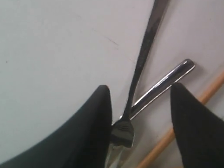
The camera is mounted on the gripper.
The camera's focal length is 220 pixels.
- What's the fingertip-to-target distance if the target is the steel fork seen at x=148, y=37? No need to be exact.
- 63 mm.
- Give the lateral move that would center the gripper on the wooden chopstick seen at x=220, y=84. No need to be exact.
- 67 mm right.
- Along the viewing direction, how far away is the wooden chopstick seen at x=220, y=84? No need to be exact.
- 173 mm.
